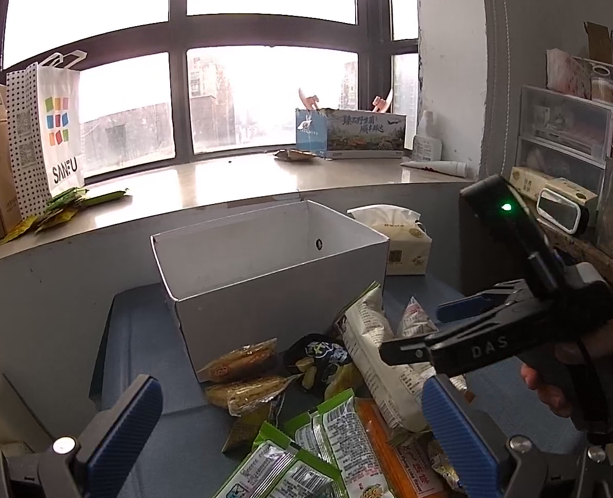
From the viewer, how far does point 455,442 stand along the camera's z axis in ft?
0.249

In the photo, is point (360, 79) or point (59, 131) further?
point (360, 79)

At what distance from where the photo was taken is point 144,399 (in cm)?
8.6

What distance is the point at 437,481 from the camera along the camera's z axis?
0.205 m

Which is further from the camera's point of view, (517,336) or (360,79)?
(360,79)

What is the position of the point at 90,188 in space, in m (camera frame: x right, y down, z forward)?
(-0.658, -0.208, 0.795)

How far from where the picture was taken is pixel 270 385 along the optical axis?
0.279 m

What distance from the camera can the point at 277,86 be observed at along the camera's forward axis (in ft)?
3.425

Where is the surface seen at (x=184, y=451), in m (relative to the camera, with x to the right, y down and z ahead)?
(-0.122, 0.200, 0.250)

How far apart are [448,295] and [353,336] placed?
0.923ft

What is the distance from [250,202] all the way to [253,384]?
368 millimetres

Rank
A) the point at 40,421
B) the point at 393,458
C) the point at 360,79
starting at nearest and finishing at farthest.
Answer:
the point at 393,458 < the point at 40,421 < the point at 360,79

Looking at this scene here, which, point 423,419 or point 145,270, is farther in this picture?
point 145,270

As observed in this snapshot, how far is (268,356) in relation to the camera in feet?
1.016

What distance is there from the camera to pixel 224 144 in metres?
1.059

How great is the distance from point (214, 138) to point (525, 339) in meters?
1.089

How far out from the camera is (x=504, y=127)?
2.415ft

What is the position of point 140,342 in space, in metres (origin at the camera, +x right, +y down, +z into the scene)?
(-0.242, 0.131, 0.397)

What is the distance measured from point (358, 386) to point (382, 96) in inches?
45.74

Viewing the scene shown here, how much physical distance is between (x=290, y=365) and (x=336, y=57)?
1.171 meters

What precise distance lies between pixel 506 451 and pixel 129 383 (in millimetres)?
402

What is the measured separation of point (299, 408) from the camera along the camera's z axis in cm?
31.1

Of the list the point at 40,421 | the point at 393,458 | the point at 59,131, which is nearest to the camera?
the point at 393,458
